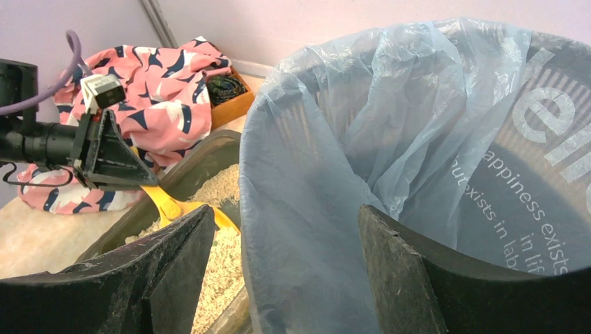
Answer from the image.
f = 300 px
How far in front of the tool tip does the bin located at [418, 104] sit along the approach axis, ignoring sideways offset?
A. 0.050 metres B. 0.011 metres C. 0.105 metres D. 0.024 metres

C.

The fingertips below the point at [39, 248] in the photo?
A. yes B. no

B.

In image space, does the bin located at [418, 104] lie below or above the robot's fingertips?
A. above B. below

A.

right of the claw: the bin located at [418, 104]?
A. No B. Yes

B.

